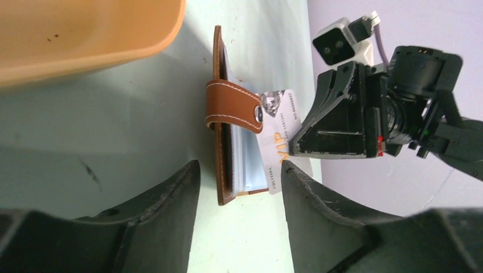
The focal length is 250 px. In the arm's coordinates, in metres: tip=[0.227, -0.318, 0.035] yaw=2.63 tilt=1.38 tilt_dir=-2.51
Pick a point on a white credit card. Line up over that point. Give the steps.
White credit card: pixel (282, 122)
Going straight down, the gripper lands at: (222, 167)
Error right in the picture ≈ 0.068 m
Error up in the picture ≈ 0.045 m
Picture right, in the arm's axes = (cos(yaw), sin(yaw)) = (cos(2.63), sin(2.63)) = (-0.872, 0.490)
Picture up, in the arm's axes = (-sin(yaw), cos(yaw)) = (-0.490, -0.872)
Move = error right · picture right + error up · picture up = 0.068 · (-0.872, 0.490) + 0.045 · (-0.490, -0.872) = (-0.081, -0.006) m
New position = tip + move = (0.227, -0.318) + (-0.081, -0.006) = (0.146, -0.324) m
Distance to move = √((-0.081)² + (-0.006)²) = 0.081 m
Lined up to begin with (within 0.02 m)? 0.081 ≥ 0.02, so no
